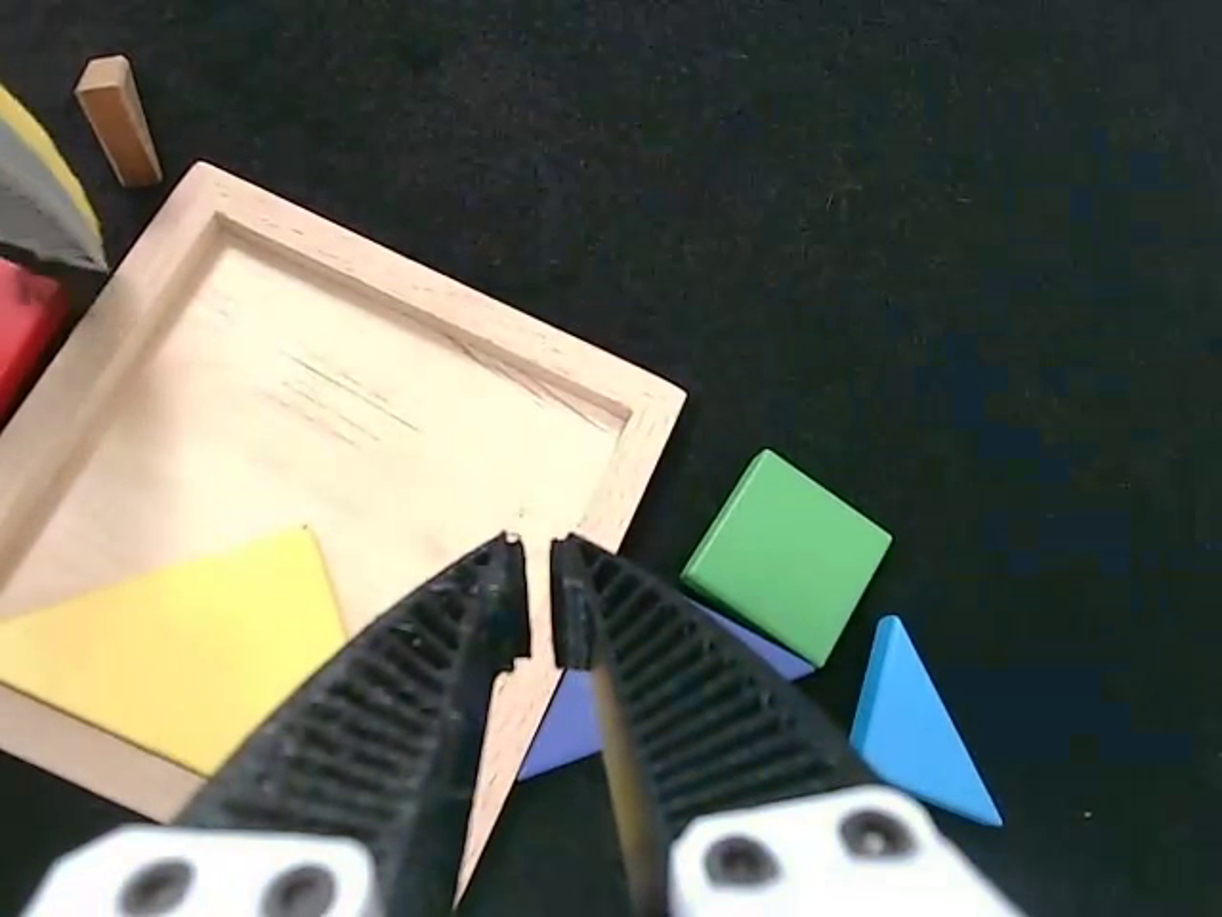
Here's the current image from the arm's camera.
Question: I need the width of the block. Use centimetres. Digits only.
Answer: 1.1

Question: How long is the block at its longest point (centimetres)? Digits only.
Answer: 2.9

Question: Tell me the distance between the camera and the blue triangle. Use centimetres. Digits only.
Answer: 18.6

